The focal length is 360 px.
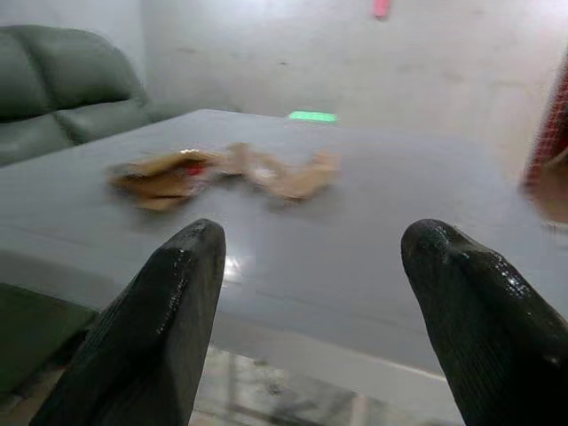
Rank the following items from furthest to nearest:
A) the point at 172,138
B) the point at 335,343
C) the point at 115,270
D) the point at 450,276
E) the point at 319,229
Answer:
the point at 172,138, the point at 319,229, the point at 115,270, the point at 335,343, the point at 450,276

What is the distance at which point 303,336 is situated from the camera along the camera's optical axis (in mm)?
245

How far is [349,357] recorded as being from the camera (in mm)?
234

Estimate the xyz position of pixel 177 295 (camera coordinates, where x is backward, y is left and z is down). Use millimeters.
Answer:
(-64, 18, 15)

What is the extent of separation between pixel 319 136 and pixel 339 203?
0.438 meters

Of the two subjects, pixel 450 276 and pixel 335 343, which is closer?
pixel 450 276

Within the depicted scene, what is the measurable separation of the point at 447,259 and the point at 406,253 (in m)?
0.024

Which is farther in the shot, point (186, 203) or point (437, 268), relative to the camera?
point (186, 203)

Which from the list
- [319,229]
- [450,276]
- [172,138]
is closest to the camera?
[450,276]

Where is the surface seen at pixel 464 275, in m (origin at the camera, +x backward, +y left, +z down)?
(-0.072, -0.037, 0.013)

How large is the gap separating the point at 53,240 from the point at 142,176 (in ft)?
0.428

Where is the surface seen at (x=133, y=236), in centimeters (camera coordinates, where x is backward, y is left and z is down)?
(-36.5, 15.0, 2.7)

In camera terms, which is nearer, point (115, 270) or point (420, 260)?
point (420, 260)

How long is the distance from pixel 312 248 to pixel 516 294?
0.972ft

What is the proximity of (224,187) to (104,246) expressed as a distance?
18.3cm

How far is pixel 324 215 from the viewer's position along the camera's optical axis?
43.4 centimetres

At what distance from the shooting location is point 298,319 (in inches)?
10.28

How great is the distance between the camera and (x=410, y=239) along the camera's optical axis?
0.100 meters

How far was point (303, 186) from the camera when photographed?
17.68 inches

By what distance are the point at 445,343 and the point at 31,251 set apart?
1.204 feet

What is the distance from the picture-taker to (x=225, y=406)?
0.967 m

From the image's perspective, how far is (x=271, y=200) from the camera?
46.2cm

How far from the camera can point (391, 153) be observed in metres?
0.811
